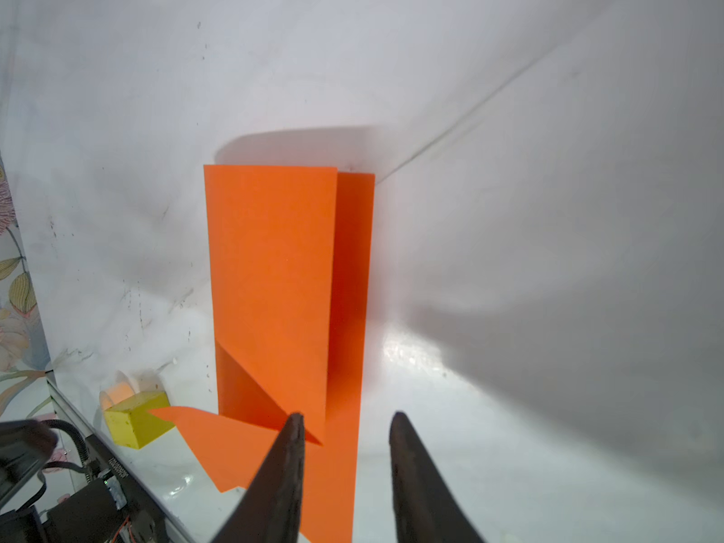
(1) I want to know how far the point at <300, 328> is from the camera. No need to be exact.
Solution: 12 centimeters
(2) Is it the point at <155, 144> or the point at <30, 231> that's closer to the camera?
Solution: the point at <155, 144>
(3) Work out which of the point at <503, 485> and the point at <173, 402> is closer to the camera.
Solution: the point at <503, 485>
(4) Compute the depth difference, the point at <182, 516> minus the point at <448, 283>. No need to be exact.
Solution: 18 centimeters
